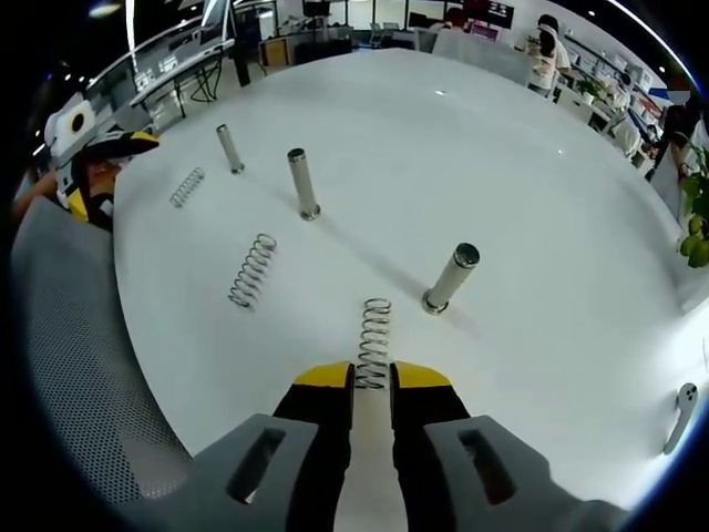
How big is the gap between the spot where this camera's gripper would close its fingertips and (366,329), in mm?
24

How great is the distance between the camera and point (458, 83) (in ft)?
1.387

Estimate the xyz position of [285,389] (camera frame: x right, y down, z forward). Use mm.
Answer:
(-45, 73, 116)

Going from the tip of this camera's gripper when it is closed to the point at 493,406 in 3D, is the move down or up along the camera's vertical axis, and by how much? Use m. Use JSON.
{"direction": "down", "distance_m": 0.024}

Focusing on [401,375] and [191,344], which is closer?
[401,375]

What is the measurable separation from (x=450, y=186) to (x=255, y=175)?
193 mm

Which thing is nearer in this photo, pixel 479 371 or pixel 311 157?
pixel 479 371

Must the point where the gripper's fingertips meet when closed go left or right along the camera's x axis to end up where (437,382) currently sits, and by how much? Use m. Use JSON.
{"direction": "right", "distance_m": 0.026}

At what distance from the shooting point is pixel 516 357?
12.1 cm

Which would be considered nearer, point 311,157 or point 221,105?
point 311,157

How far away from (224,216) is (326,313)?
135mm

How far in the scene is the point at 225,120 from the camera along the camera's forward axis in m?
0.316

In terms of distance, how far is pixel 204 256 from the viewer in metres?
0.163

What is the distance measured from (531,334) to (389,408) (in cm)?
10.8

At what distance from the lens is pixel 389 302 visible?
143 mm

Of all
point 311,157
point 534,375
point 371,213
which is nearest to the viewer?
point 534,375

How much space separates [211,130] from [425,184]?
1.236 ft

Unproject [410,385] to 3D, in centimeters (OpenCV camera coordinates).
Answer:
(1.8, 4.9, 8.4)

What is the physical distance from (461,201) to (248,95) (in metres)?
0.516

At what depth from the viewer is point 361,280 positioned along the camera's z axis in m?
0.151

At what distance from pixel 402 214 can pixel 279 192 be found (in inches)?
4.36

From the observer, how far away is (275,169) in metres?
0.216

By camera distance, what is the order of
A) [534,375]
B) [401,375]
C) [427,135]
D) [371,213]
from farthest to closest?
1. [427,135]
2. [371,213]
3. [534,375]
4. [401,375]

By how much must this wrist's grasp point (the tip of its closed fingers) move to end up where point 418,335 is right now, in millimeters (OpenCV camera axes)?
(28, -19, 7)

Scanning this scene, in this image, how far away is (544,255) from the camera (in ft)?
0.528

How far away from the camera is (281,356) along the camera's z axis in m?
0.126

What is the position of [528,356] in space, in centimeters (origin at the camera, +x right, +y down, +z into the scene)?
(11.0, 6.2, 12.0)
